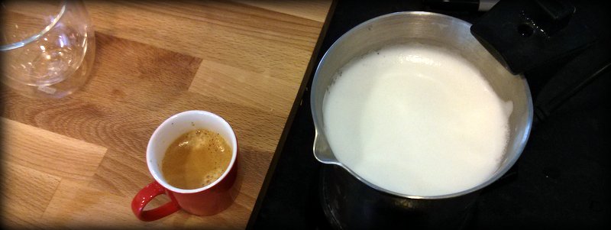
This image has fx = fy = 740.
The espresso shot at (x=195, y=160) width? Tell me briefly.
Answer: About 50 mm.
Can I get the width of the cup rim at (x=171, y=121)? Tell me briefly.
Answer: Probably around 62 mm.
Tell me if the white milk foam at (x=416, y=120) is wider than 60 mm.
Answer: Yes.
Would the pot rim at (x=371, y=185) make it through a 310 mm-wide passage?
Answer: Yes.
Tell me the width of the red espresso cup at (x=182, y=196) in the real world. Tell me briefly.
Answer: Approximately 68 mm.
